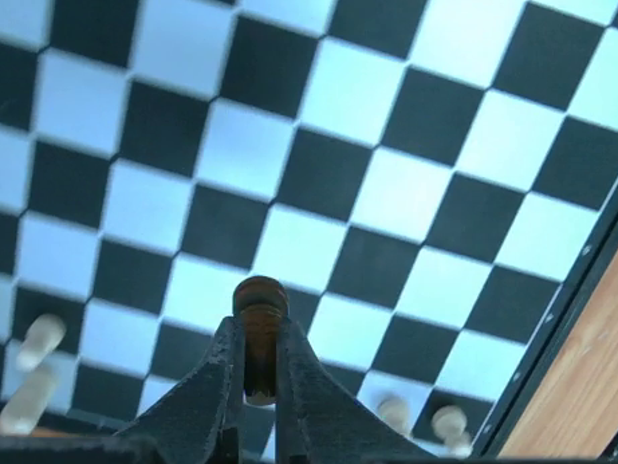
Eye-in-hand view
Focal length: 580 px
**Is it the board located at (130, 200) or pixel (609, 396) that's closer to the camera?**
board located at (130, 200)

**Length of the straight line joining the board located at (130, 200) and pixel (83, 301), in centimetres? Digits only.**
5.8

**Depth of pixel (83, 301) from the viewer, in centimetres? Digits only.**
27.0

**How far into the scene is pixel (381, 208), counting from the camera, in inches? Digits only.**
10.3

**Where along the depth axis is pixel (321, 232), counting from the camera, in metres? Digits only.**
0.264

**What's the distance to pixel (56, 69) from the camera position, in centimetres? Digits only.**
23.2

